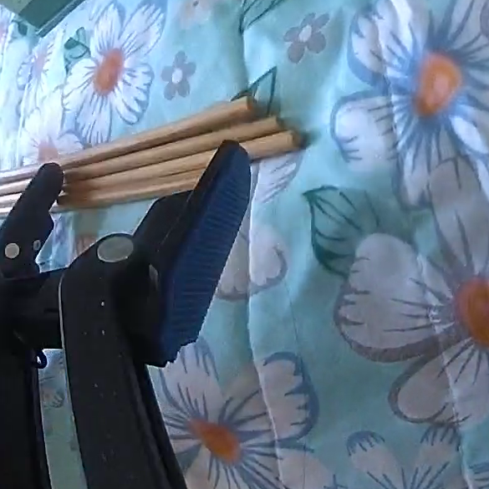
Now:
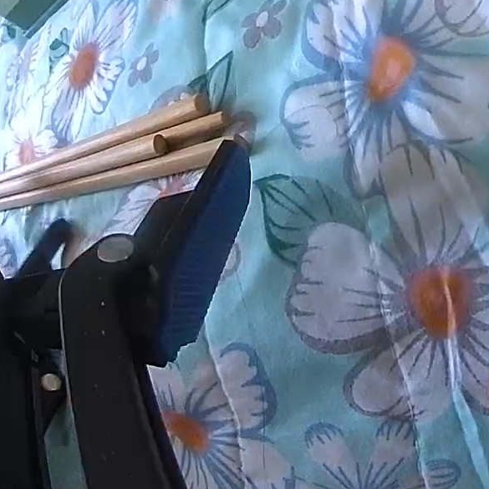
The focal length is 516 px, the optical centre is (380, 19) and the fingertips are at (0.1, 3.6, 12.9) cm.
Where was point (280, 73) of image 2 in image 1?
[326, 88]
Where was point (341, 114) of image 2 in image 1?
[390, 129]
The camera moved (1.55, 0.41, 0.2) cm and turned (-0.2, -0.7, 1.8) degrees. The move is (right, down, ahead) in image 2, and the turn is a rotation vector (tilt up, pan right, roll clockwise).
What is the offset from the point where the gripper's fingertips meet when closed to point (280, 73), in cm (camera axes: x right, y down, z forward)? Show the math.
In image 1: (326, 88)
Lens distortion: small
Corrected for the turn = (326, 88) rotated by (0.2, 0.7, -1.8) degrees = (335, 88)
Parallax in x = 335 − 280 = 55 px
Pixels from centre = 335 − 380 = -45 px
Depth = (focal length × move right − pixels from centre × move ahead) ÷ parallax = (516 × 1.55 − (-45) × 0.2) ÷ 55 = (799.8 − (-9)) ÷ 55 = 808.8 ÷ 55 = 14.7 cm
Right of the camera = (x − centre x) × depth ÷ focal length = (280 − 380) × 14.7 ÷ 516 = -2.8 cm
Down from the camera = (y − centre y) × depth ÷ focal length = (73 − 19) × 14.7 ÷ 516 = 1.5 cm
Offset = (right, down, depth) − fingertips = (-2.8, 1.5, 14.7) − (0.1, 3.6, 12.9) = (-2.9, -2.1, 1.8) cm
If I closed now, would that point be between the fingertips? no
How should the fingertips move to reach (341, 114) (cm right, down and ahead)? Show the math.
In image 1: (390, 129)
Lens distortion: small
Corrected for the turn = (390, 129) rotated by (0.2, 0.7, -1.8) degrees = (400, 127)
Parallax in x = 400 − 341 = 59 px
Pixels from centre = 400 − 380 = 20 px
Depth = (focal length × move right − pixels from centre × move ahead) ÷ parallax = (516 × 1.55 − 20 × 0.2) ÷ 59 = (799.8 − 4) ÷ 59 = 795.8 ÷ 59 = 13.5 cm
Right of the camera = (x − centre x) × depth ÷ focal length = (341 − 380) × 13.5 ÷ 516 = -1.0 cm
Down from the camera = (y − centre y) × depth ÷ focal length = (114 − 19) × 13.5 ÷ 516 = 2.5 cm
Offset = (right, down, depth) − fingertips = (-1.0, 2.5, 13.5) − (0.1, 3.6, 12.9) = (-1.1, -1.1, 0.6) cm
If I closed now, would that point be between the fingertips? maybe
